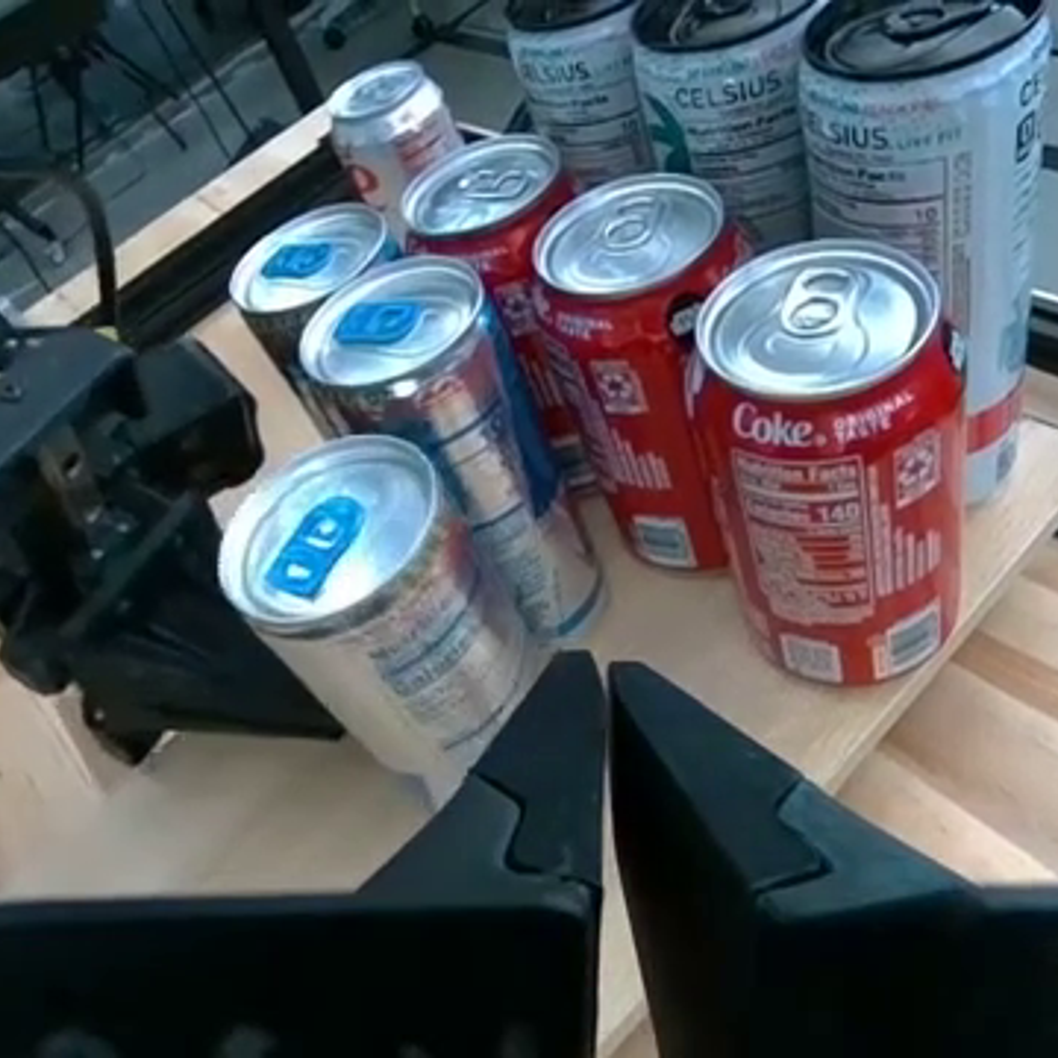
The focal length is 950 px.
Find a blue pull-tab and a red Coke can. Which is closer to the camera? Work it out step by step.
Blue pull-tab: at (321, 542), depth ≈ 20.3 cm
Red Coke can: at (642, 248), depth ≈ 25.6 cm
Depths: 20.3 < 25.6
Closer: blue pull-tab
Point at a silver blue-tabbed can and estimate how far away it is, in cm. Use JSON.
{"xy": [407, 354], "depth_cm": 22.0}
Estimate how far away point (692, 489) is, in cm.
29.4
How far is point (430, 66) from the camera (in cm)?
304.7
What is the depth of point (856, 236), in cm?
24.6
